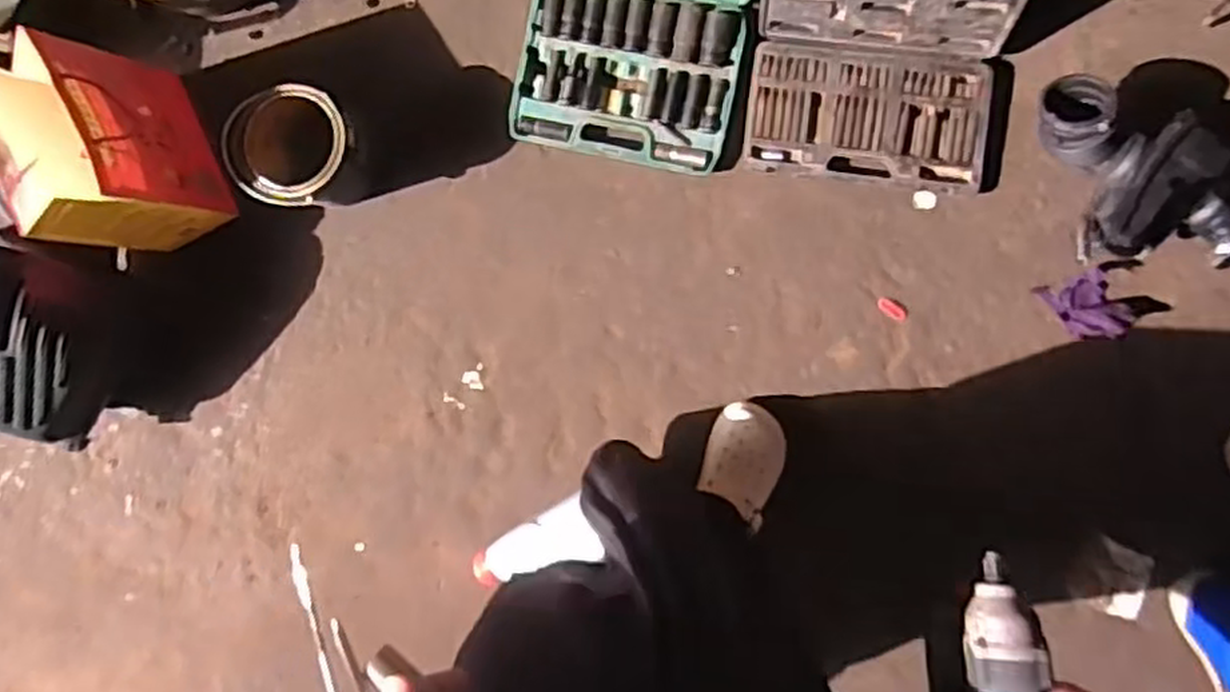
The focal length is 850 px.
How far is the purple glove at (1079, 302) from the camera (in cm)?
116.0
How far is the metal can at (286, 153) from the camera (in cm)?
123.7
